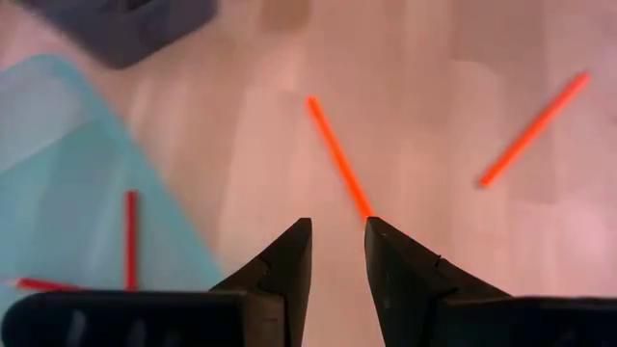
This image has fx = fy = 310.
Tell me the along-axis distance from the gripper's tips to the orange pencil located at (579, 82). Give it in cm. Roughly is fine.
I'd say 22 cm.
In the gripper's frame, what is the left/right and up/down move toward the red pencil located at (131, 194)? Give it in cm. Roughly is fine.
You'd move 16 cm to the left and 4 cm down.
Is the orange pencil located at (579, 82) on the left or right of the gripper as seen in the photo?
Right, I think.
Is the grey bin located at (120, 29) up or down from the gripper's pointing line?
In the end effector's frame, pointing straight at the grey bin located at (120, 29) requires the gripper to move up.
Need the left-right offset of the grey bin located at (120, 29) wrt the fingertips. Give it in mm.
160 mm to the left, roughly.
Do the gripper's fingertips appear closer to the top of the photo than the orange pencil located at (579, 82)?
No.
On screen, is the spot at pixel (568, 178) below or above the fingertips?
The spot at pixel (568, 178) appears above the fingertips in the picture.
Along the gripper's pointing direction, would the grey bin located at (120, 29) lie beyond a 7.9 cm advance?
yes
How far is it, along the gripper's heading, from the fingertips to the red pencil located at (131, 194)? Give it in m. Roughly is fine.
0.13 m forward.
